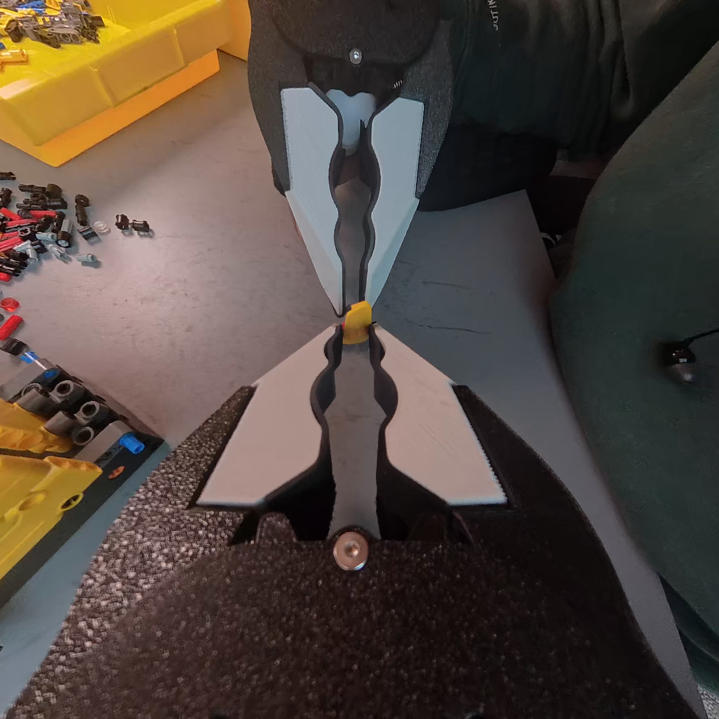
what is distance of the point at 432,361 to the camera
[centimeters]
19cm
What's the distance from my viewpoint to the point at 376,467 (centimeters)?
16cm
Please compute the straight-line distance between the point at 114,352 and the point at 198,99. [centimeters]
26cm
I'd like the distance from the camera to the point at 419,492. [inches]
3in
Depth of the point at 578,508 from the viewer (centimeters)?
6cm
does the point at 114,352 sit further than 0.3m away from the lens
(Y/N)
N
